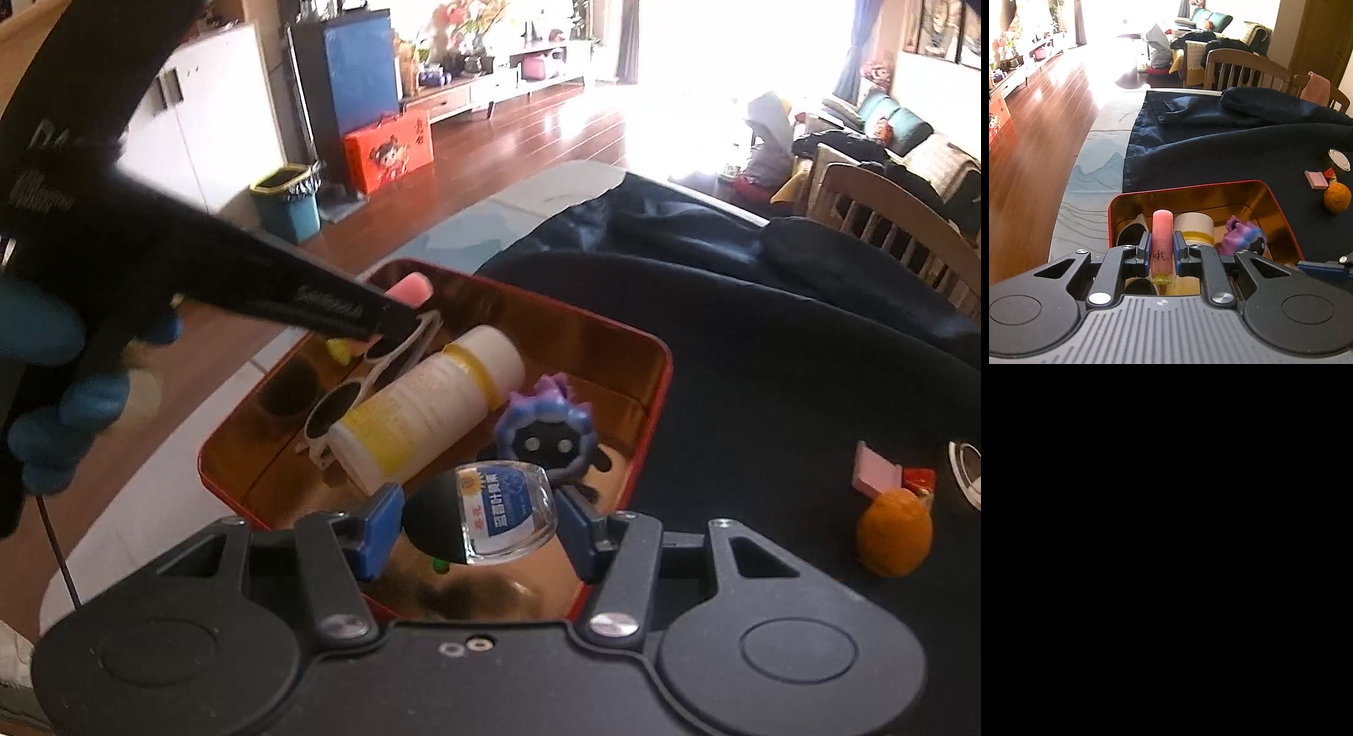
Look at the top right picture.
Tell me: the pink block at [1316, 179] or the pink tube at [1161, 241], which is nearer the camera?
pink tube
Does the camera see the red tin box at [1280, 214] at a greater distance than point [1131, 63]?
no
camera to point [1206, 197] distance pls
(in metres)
0.241
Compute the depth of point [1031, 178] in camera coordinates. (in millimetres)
1213
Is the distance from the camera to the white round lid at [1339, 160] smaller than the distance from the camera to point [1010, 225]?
yes
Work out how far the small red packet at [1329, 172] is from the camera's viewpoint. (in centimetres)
33.3
